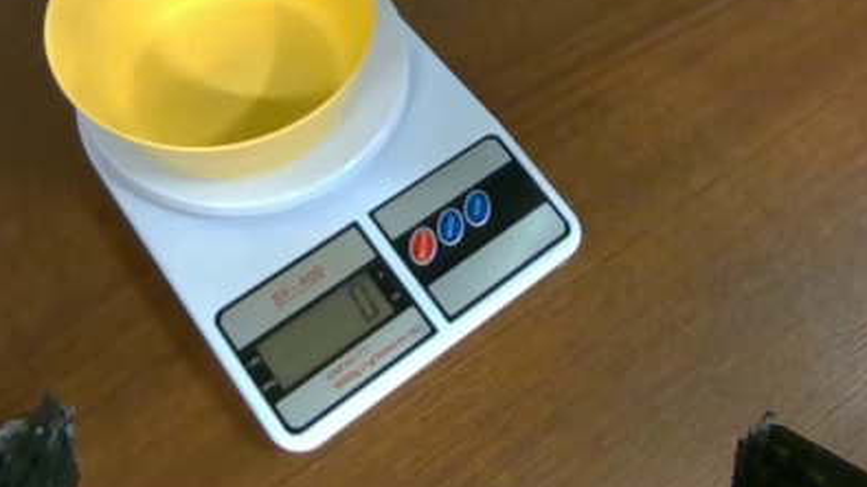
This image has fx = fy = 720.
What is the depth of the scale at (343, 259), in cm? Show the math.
Physical size ~ 15.1 cm
Edges: (178, 294), (470, 96)
Size in pixels = sqrt((470 - 178)**2 + (294 - 96)**2) = 353 px
Depth = focal length * physical size / size in pixels = 720 * 15.1 / 353 = 30.8 cm
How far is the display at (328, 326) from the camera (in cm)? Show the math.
Physical size ~ 5.1 cm
Edges: (270, 367), (380, 290)
Size in pixels = sqrt((380 - 270)**2 + (367 - 290)**2) = 134 px
Depth = focal length * physical size / size in pixels = 720 * 5.1 / 134 = 27.4 cm
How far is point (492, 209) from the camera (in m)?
0.30
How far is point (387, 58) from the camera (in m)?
0.31
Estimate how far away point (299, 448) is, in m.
0.26
